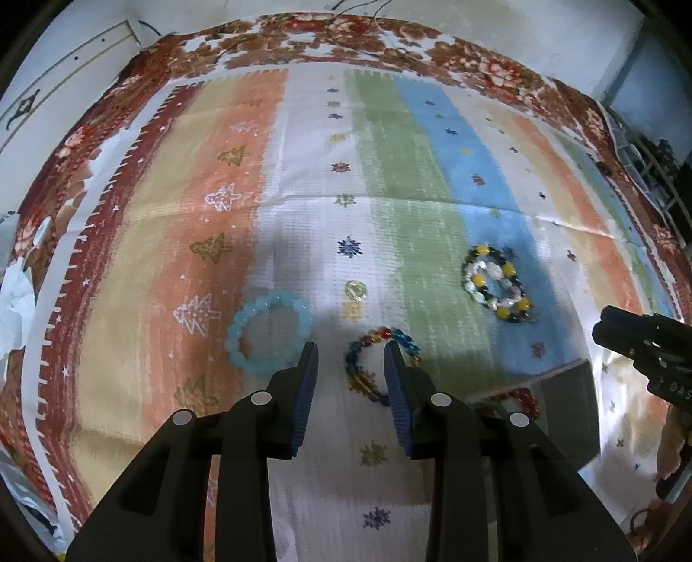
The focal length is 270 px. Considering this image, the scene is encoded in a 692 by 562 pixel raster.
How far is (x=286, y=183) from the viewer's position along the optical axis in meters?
0.27

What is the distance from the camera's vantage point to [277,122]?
32.2 centimetres

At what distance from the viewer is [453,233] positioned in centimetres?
27.4

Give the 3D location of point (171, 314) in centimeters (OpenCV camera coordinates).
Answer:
(-15.3, 2.5, 19.0)

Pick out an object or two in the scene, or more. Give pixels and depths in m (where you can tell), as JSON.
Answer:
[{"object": "multicoloured bead bracelet", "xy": [368, 368]}, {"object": "striped cloth", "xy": [389, 182], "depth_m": 0.293}, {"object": "small yellow-green bead", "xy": [356, 290], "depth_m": 0.230}, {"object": "floral blanket", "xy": [489, 61]}, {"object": "pale blue bead bracelet", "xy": [268, 333]}]

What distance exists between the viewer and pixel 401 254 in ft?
0.83

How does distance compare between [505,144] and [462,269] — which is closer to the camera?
[462,269]

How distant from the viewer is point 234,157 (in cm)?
28.2

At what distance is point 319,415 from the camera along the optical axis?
178 millimetres

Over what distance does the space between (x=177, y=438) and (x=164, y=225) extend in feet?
0.83

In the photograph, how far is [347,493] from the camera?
5.97 inches

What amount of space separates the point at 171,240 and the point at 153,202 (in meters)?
0.08

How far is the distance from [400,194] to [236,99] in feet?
1.13

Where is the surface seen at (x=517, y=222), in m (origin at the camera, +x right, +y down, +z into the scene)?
(0.225, -0.085, 0.301)

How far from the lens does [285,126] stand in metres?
0.32

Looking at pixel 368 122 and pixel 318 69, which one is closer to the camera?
pixel 368 122

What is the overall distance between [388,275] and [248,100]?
38.8 cm

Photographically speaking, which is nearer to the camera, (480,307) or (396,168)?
(480,307)
